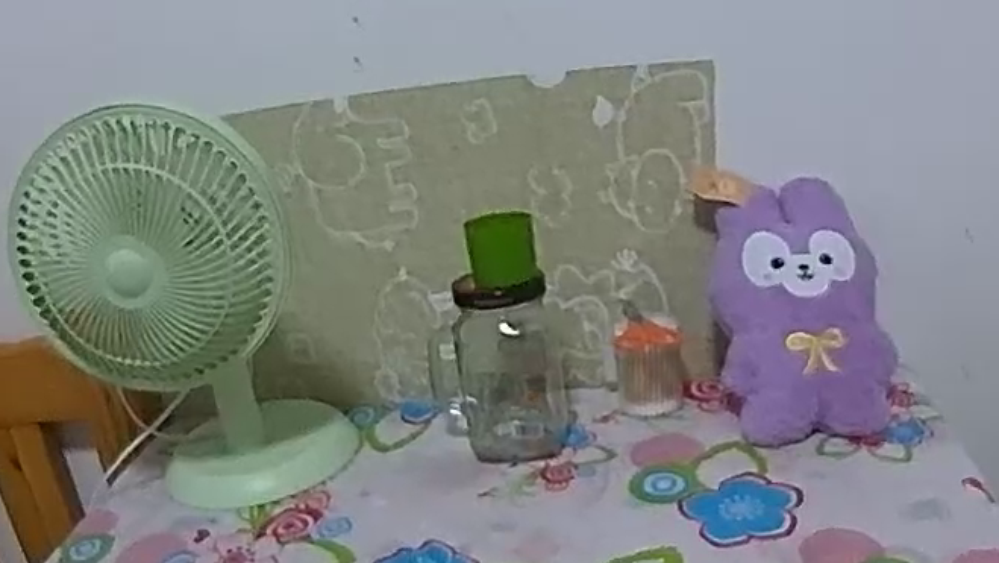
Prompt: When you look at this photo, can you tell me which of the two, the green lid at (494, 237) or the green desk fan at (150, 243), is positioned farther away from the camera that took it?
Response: green lid

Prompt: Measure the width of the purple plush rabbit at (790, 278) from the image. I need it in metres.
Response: 0.123

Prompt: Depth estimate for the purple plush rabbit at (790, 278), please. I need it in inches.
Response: 28.2

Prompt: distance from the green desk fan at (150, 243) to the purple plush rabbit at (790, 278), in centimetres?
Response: 47.2

